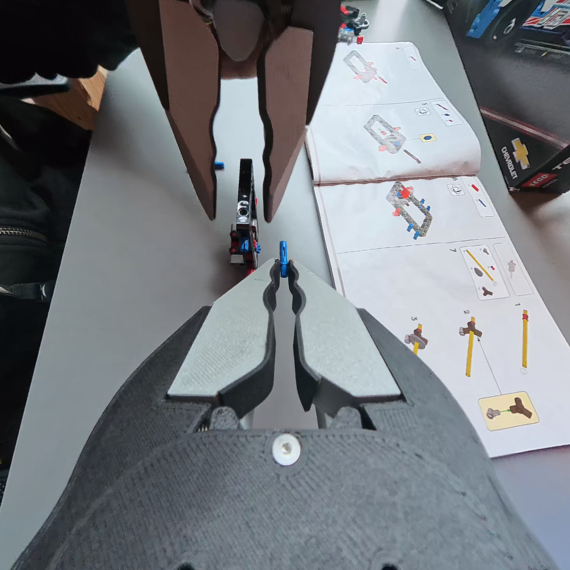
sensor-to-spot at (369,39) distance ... 36.3 cm.
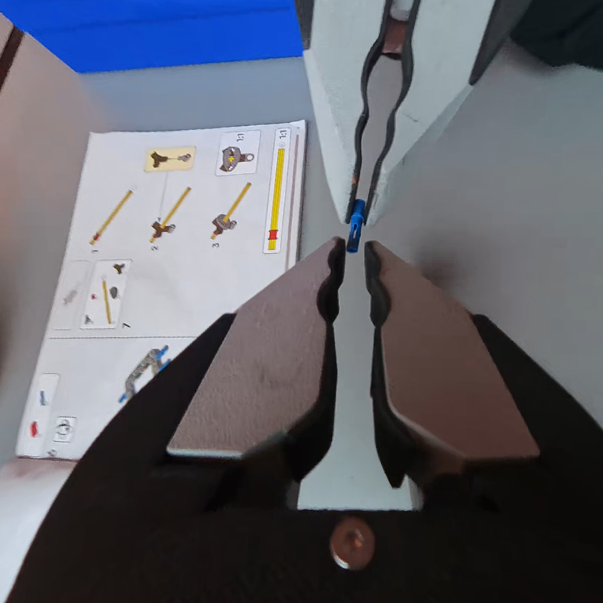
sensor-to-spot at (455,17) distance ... 11.7 cm.
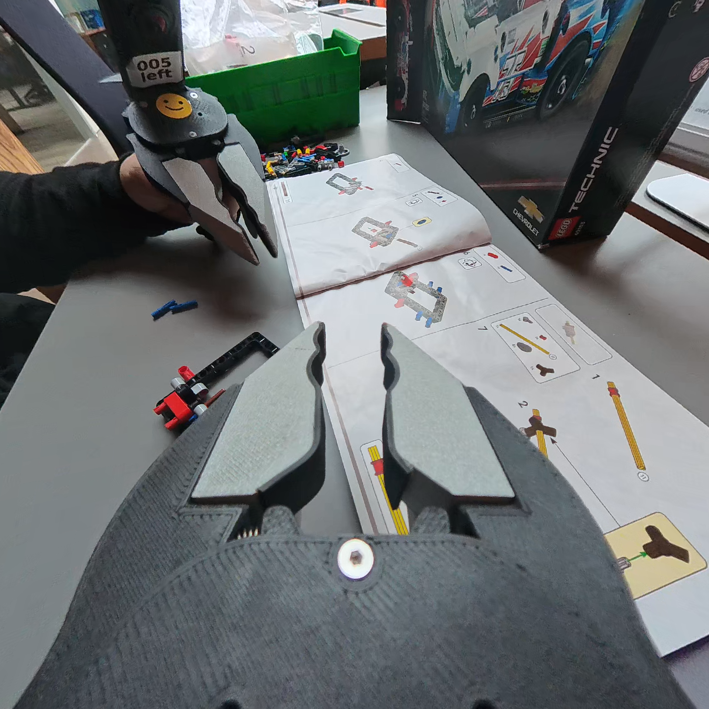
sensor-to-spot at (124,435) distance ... 20.5 cm.
